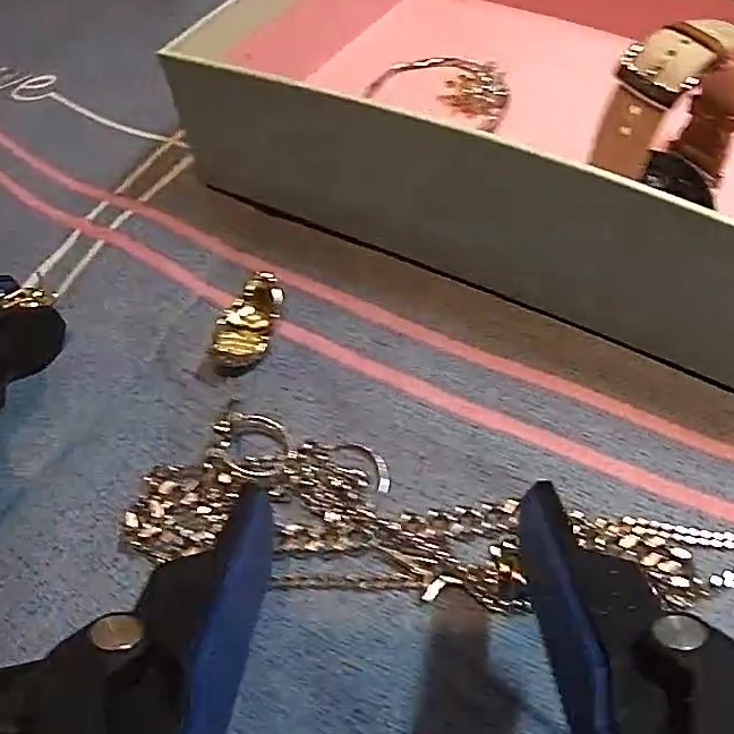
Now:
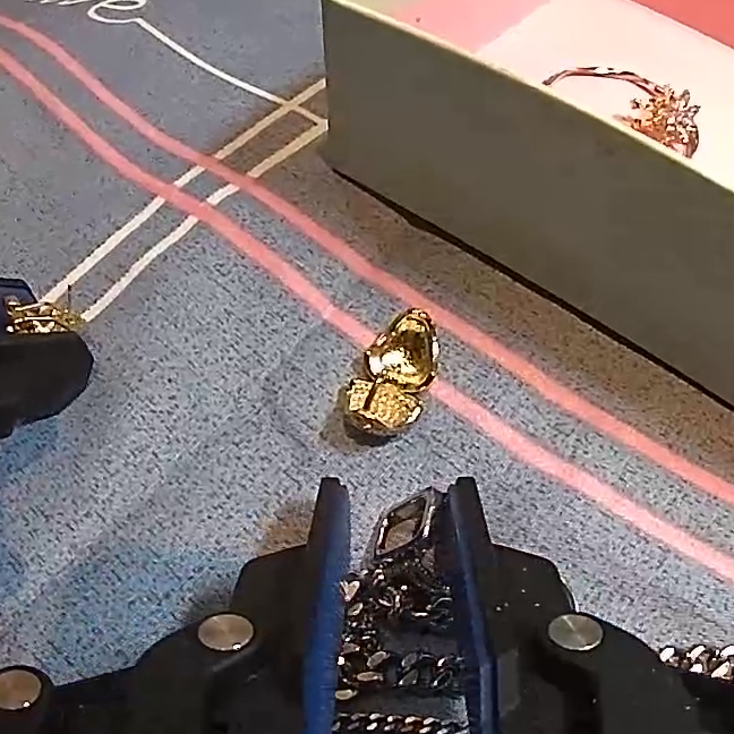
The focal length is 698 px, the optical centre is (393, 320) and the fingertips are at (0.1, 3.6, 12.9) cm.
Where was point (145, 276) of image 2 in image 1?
[69, 291]
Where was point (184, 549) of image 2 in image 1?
[100, 470]
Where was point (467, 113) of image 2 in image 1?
[288, 123]
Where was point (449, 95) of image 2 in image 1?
[271, 112]
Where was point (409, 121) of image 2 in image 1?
[239, 135]
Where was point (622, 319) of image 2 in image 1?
[425, 252]
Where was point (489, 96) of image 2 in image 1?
[303, 106]
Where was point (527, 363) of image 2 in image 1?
[354, 298]
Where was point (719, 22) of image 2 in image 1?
out of view
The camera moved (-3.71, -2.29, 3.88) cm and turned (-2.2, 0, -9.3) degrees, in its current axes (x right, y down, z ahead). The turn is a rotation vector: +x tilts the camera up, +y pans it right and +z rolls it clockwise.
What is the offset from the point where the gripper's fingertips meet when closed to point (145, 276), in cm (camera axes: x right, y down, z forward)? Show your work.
In image 1: (69, 291)
Lens distortion: too large to triangulate
Depth by eye ≈ 15.4 cm
Right of the camera ≈ -5.7 cm
Down from the camera ≈ -1.0 cm
From the fingertips = (right, down, depth) - fingertips = (-5.7, -1.0, 15.4) - (0.1, 3.6, 12.9) = (-5.8, -4.6, 2.5) cm
Between the fingers? no
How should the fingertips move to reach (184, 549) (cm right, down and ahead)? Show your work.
In image 1: (100, 470)
Lens distortion: significant, but it mostly cancels in the depth
With the camera's turn undone = (100, 470) rotated by (2.2, 0, 9.3) degrees = (84, 393)
Disparity in y = 393 - 549 = -156 px
Pixels from centre = 393 - 320 = 73 px
Depth = (focal length × move down - pixels from centre × move ahead) / disparity = (698 × (-2.29) - 73 × 3.88) / (-156) = (-1598.42 - 283.24) / (-156) = -1881.66 / (-156) = 12.1 cm
Right of the camera ≈ -3.9 cm
Down from the camera ≈ 4.3 cm
From the fingertips = (right, down, depth) - fingertips = (-3.9, 4.3, 12.1) - (0.1, 3.6, 12.9) = (-4.0, 0.7, -0.8) cm
Between the fingers? maybe
